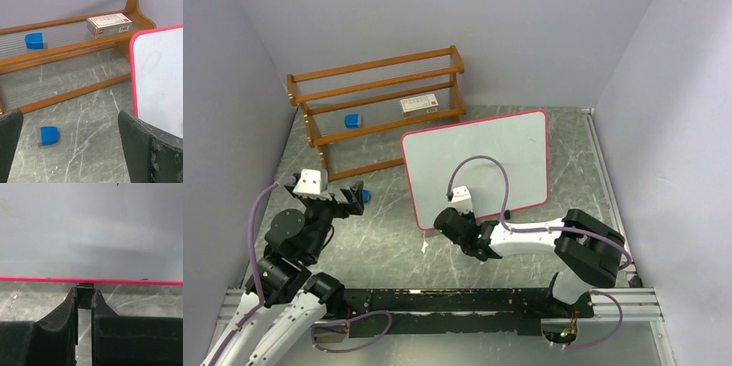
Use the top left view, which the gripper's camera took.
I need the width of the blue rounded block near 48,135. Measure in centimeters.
Approx. 5.4 cm.
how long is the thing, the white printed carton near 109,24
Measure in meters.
Approx. 0.123 m.
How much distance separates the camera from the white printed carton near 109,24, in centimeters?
Approx. 43.4 cm.
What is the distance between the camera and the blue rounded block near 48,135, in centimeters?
Approx. 40.5 cm.
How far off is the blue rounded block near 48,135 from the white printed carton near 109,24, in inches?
Approx. 12.8 in.
